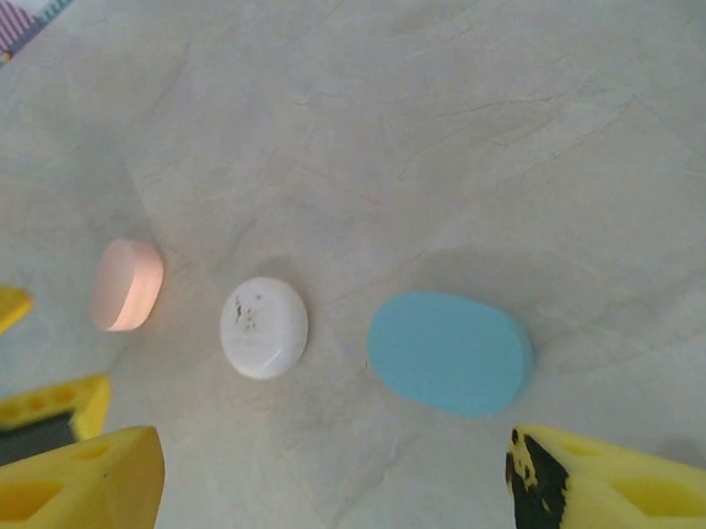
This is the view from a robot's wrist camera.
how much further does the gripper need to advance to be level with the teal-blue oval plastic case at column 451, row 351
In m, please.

0.072 m

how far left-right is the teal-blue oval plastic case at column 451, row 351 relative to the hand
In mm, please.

right: 42 mm

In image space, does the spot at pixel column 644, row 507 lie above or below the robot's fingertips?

below

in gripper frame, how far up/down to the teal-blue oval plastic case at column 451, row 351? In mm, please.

down: 28 mm

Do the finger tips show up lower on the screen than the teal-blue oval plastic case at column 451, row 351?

yes

